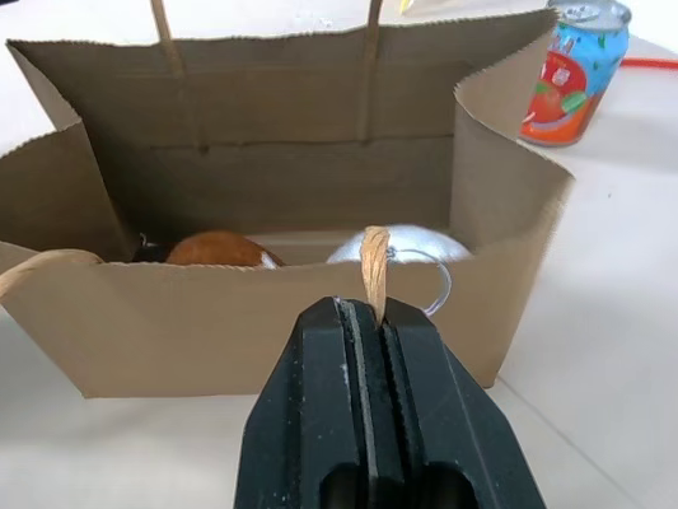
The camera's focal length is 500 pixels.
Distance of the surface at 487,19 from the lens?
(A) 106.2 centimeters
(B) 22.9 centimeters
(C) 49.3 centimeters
(B) 22.9 centimeters
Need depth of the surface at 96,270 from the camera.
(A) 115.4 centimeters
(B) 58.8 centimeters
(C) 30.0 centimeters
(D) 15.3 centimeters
(D) 15.3 centimeters
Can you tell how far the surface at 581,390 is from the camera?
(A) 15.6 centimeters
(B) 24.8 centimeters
(B) 24.8 centimeters
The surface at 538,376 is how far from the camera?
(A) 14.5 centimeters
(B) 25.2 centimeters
(B) 25.2 centimeters
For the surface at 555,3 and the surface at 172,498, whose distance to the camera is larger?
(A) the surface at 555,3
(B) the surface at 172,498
(A) the surface at 555,3
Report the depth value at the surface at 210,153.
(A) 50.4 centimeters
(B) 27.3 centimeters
(B) 27.3 centimeters
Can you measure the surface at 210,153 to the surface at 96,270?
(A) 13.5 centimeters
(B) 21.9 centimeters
(A) 13.5 centimeters
